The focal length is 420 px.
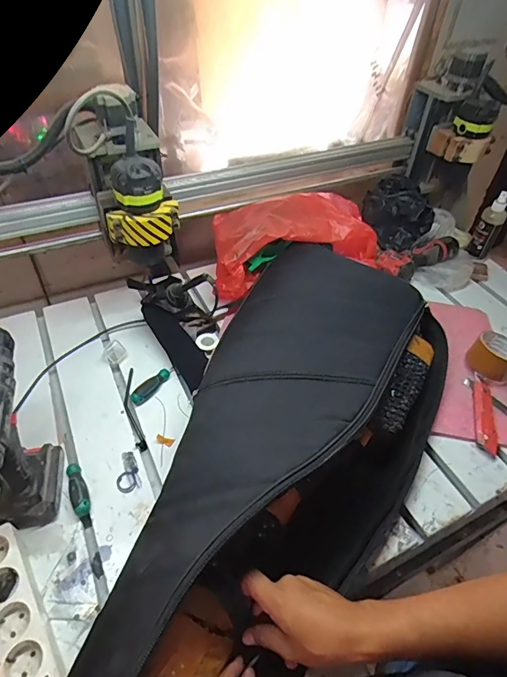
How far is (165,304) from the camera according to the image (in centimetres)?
80.6

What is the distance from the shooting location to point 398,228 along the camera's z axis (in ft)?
3.215

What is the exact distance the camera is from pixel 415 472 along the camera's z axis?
2.122 feet

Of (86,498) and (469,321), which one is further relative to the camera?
(469,321)

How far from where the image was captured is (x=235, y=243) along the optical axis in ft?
2.677

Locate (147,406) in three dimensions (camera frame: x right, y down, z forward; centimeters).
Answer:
(-18.1, 11.5, 72.0)

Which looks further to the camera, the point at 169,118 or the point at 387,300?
the point at 169,118

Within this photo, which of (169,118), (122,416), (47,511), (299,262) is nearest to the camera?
(47,511)

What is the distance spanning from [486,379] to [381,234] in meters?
0.426

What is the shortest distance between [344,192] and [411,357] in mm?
516

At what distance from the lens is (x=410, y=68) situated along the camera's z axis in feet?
3.705

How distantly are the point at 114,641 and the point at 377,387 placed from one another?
1.393ft

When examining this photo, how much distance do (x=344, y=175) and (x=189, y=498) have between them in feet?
2.712

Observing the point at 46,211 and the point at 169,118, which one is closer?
the point at 46,211

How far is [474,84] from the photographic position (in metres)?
0.877

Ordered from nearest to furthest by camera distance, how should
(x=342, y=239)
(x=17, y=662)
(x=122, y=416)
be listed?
1. (x=17, y=662)
2. (x=122, y=416)
3. (x=342, y=239)

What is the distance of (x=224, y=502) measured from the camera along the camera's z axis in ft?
1.499

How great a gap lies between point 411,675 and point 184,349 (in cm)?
54.7

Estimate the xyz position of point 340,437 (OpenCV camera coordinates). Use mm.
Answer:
(104, 118, 506)

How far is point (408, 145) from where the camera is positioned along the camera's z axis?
1001mm

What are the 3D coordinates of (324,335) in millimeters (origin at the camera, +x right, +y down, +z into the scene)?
(112, -5, 663)

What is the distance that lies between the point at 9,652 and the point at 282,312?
0.543 meters

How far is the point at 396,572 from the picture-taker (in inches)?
27.69
